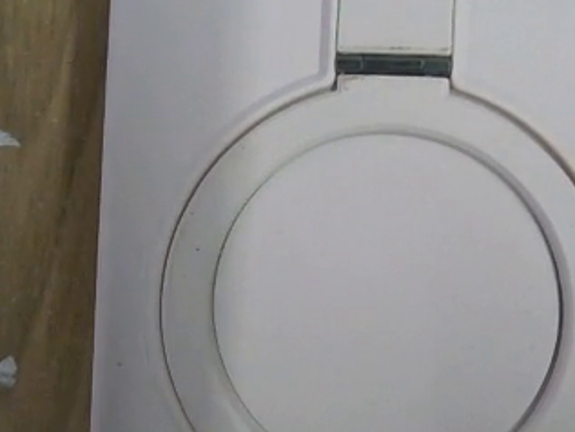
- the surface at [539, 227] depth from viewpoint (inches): 3
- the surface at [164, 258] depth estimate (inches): 3
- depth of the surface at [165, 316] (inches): 3
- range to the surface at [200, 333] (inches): 3
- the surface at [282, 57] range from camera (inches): 3
